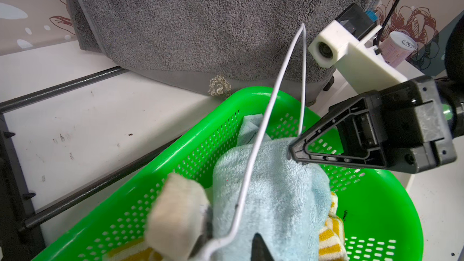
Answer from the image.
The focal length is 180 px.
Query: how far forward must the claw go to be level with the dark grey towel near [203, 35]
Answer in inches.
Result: 9.9
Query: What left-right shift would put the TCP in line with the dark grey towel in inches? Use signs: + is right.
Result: -1.5
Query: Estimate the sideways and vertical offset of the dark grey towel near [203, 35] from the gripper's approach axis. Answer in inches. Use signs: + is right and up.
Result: [-1.5, 3.6]
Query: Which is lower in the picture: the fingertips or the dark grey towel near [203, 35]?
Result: the fingertips
